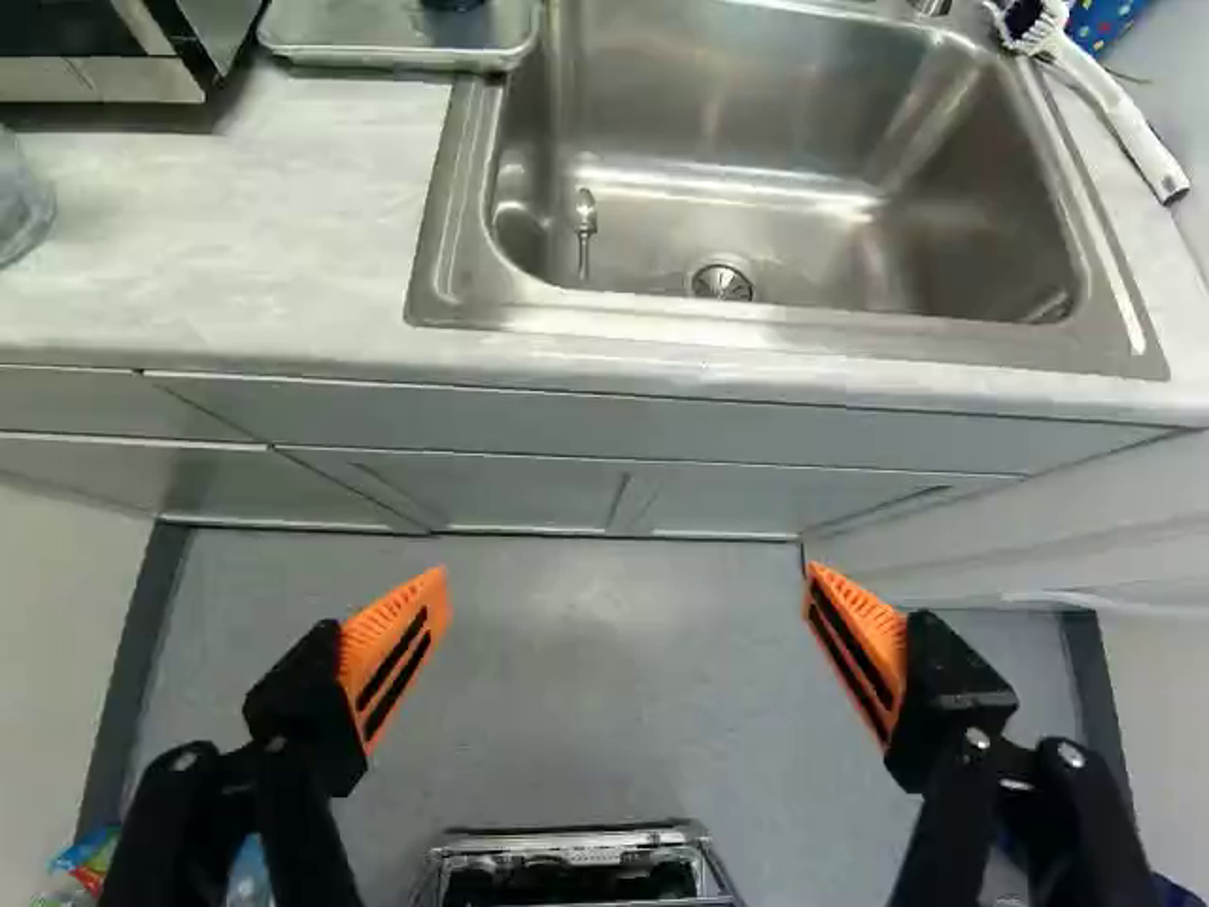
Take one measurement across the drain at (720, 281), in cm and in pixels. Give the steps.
Real size: about 8.3 cm
Edges: (690, 279), (750, 283)
Size in the image = sqrt((750 - 690)^2 + (283 - 279)^2) = 60 px
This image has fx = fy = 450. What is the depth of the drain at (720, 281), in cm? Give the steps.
Distance from the camera = focal length * real size / size in the image = 450 * 8.3 / 60 = 62.3 cm
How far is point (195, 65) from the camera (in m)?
0.307
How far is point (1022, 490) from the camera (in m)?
0.609
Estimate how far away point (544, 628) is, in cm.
104.3
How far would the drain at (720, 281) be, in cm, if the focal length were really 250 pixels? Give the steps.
Distance from the camera = focal length * real size / size in the image = 250 * 8.3 / 60 = 34.6 cm
